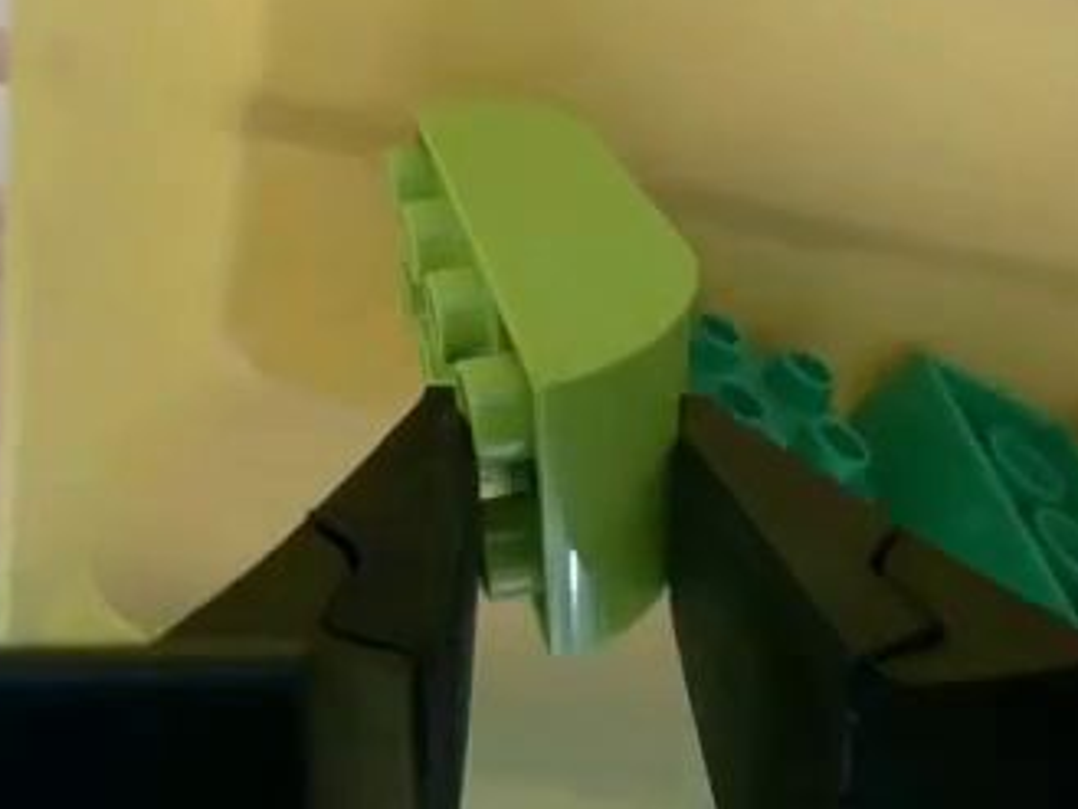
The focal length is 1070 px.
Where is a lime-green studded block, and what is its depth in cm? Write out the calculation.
Pixel: (548, 296)
Edge pixels: (452, 383), (684, 358)
Size in the image = √((684 − 452)² + (383 − 358)²) = 233 px
Real size ≈ 1.9 cm
Depth = focal length × real size / size in the image = 1070 × 1.9 / 233 = 8.7 cm
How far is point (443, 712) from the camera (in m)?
0.072
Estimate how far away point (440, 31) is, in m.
0.140
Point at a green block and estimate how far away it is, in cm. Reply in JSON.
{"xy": [984, 476], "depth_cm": 13.8}
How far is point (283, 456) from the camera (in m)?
0.178
